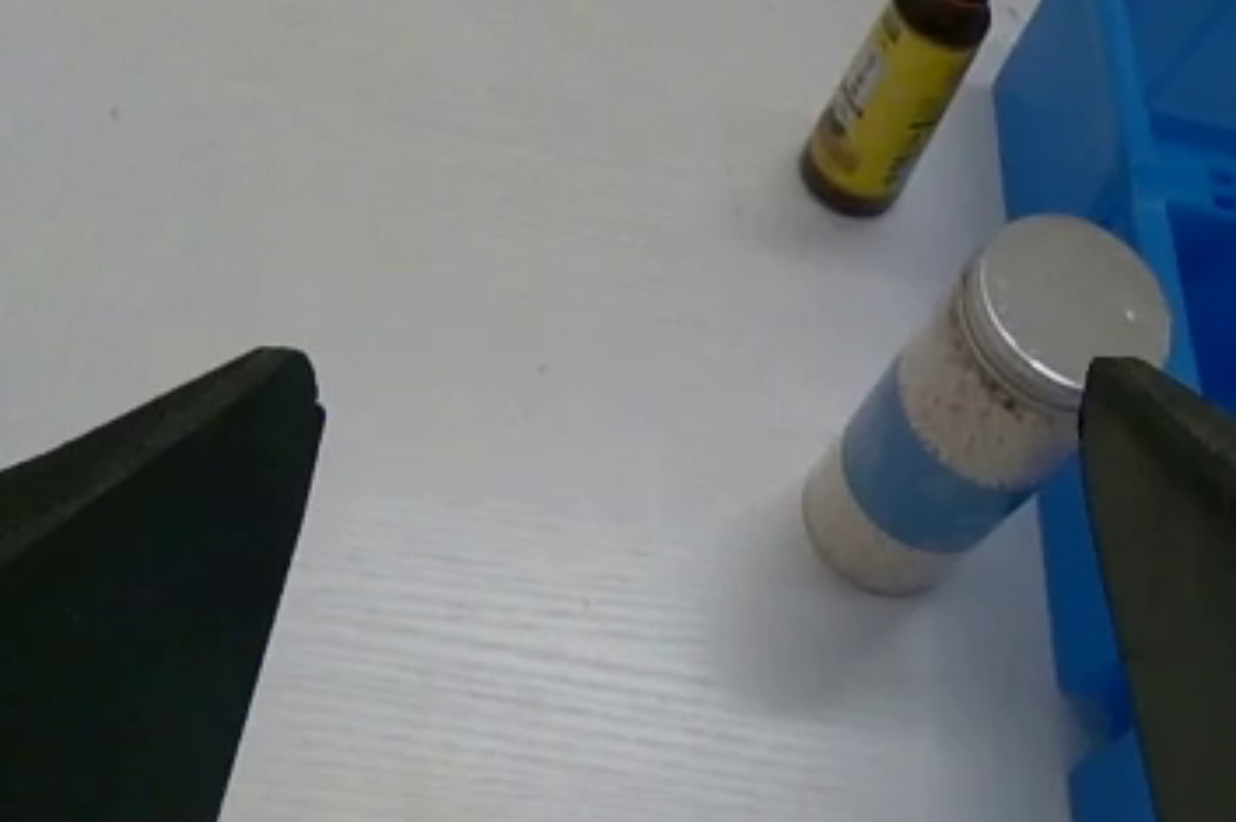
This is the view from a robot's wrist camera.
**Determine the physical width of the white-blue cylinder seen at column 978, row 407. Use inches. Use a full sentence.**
The width of the white-blue cylinder seen at column 978, row 407 is 2.1 inches.

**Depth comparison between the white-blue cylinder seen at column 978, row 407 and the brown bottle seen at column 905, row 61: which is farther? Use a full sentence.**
Between the white-blue cylinder seen at column 978, row 407 and the brown bottle seen at column 905, row 61, the one lying at greater depth is the brown bottle.

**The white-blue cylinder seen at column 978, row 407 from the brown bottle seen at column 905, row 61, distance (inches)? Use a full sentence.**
The actual distance between the white-blue cylinder seen at column 978, row 407 and the brown bottle seen at column 905, row 61 is close to 6.4 inches.

